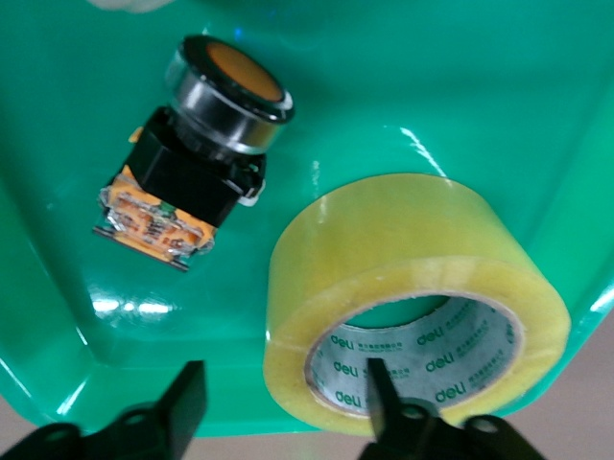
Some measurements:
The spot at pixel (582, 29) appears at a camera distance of 11 cm.
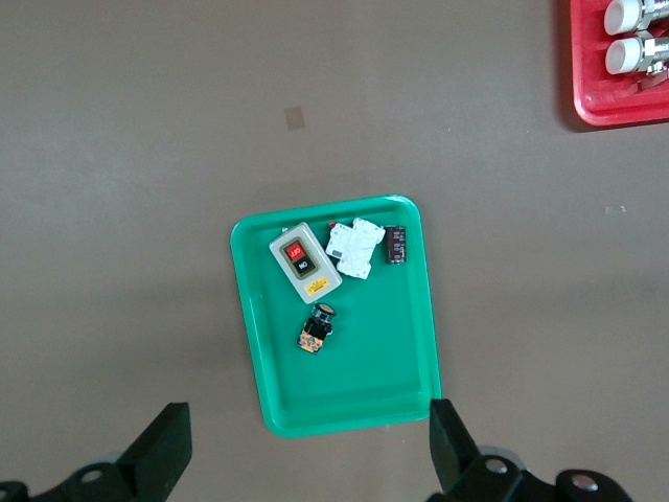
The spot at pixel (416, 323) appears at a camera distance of 60 cm.
